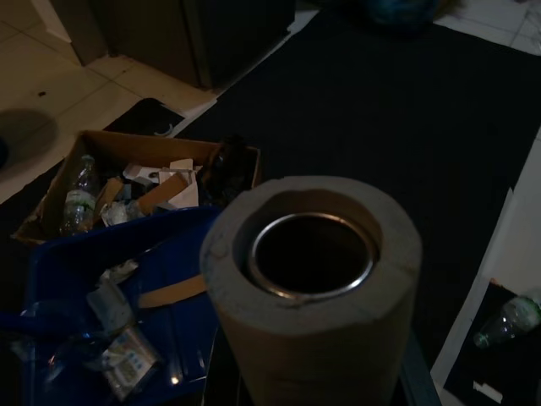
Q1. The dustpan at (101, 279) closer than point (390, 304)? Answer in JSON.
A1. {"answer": false}

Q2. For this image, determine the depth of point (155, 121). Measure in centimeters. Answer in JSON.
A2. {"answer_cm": 108.8}

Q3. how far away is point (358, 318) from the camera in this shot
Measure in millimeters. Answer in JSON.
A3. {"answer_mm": 64}

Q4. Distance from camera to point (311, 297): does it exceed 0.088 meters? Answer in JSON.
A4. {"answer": false}

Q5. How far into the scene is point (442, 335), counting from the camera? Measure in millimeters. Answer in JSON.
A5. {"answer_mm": 719}

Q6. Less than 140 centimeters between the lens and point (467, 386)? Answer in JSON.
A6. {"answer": true}

